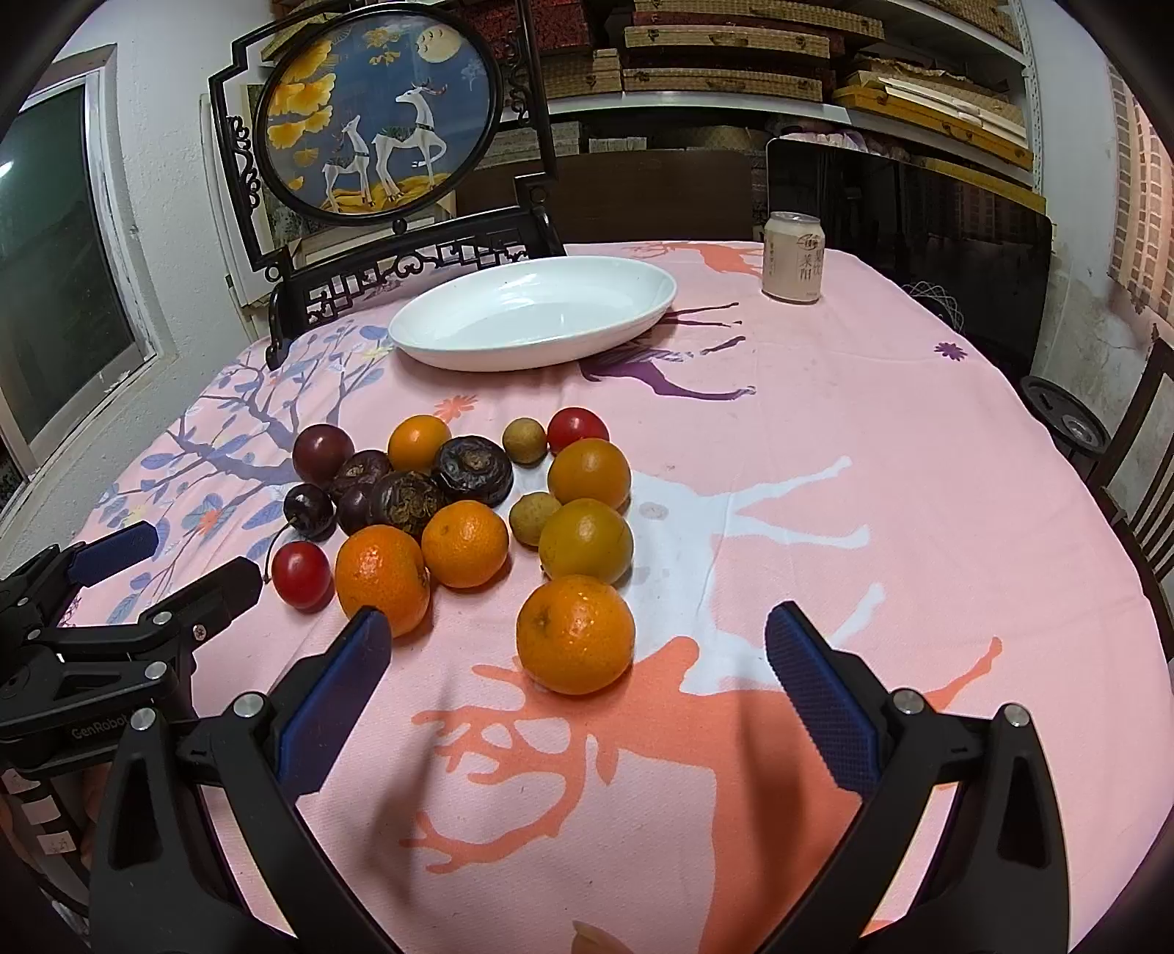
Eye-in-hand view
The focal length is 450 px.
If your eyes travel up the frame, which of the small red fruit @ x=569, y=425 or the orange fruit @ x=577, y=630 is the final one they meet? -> The small red fruit
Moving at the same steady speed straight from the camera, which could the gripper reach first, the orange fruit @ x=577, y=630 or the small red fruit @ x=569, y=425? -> The orange fruit
